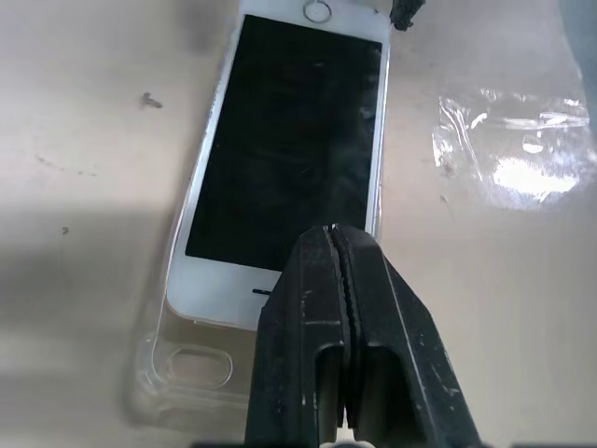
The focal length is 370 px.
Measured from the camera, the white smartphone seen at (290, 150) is 11.6 centimetres away.
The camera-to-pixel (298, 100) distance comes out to 12.3 centimetres.
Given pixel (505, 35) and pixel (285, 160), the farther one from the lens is pixel (505, 35).
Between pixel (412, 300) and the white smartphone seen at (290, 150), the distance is 6.6 centimetres.
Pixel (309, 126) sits 12.0 centimetres from the camera.
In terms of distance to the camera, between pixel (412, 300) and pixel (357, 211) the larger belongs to pixel (357, 211).
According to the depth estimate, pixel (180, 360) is 9.5 centimetres from the camera.
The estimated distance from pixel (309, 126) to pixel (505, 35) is 11.0 centimetres.
